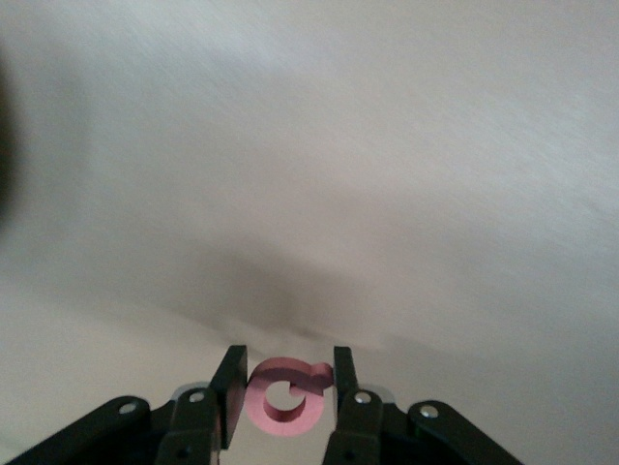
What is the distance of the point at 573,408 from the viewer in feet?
0.627

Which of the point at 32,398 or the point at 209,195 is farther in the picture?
the point at 32,398

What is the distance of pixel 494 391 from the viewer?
0.637ft

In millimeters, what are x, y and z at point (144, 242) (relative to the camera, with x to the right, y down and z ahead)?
(-87, 3, 194)

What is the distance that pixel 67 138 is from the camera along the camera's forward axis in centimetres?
18.4

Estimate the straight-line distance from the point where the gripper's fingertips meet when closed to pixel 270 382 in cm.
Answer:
1.7

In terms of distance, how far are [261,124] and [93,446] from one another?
133 mm

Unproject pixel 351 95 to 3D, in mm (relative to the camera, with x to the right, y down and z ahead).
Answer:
(17, -61, 163)

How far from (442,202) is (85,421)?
0.155 metres

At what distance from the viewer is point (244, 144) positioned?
17.4cm

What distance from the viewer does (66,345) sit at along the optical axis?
0.715ft

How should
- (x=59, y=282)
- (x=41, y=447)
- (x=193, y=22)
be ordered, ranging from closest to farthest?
(x=41, y=447) → (x=193, y=22) → (x=59, y=282)

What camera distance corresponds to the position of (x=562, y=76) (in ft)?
0.498

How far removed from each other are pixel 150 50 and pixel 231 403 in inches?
6.06

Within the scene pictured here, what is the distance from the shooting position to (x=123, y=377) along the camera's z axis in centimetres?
21.9

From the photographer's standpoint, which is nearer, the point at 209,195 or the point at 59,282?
the point at 209,195

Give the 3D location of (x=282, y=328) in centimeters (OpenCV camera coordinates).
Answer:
(-1.6, 4.9, 19.8)

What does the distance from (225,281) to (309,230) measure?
5.3cm

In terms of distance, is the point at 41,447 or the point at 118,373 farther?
the point at 118,373

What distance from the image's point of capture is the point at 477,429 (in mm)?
102

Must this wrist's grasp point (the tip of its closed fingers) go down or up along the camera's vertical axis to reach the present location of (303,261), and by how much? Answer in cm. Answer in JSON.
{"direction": "up", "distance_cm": 5.0}

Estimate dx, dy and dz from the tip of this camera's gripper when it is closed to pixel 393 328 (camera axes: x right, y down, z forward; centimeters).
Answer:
(5.1, -1.5, 2.7)

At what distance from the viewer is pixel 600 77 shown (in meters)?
0.150

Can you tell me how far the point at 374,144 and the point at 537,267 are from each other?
0.095m

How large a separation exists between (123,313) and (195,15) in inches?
6.14

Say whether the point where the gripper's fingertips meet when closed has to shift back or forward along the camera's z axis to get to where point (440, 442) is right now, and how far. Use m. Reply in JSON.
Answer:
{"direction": "back", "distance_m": 0.068}

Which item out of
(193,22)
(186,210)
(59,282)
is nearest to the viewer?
(193,22)
